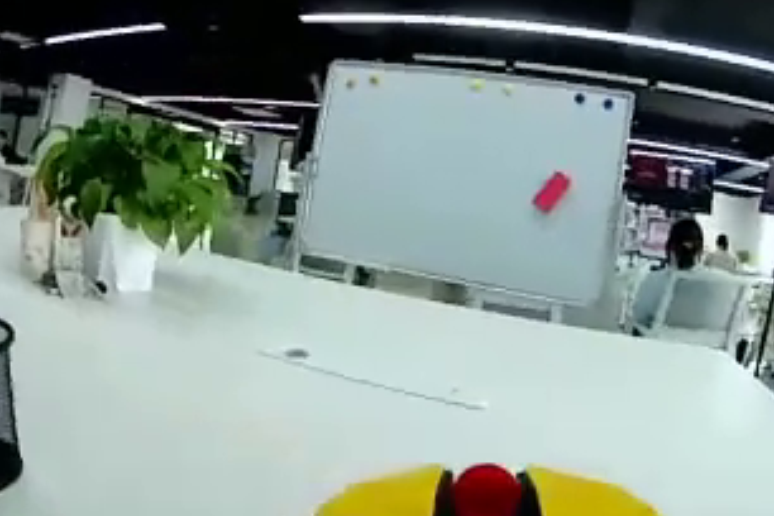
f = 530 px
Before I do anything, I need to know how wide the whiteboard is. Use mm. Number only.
575
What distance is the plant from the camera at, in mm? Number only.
705
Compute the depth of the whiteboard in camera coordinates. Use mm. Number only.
1489
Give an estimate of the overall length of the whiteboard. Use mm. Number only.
895
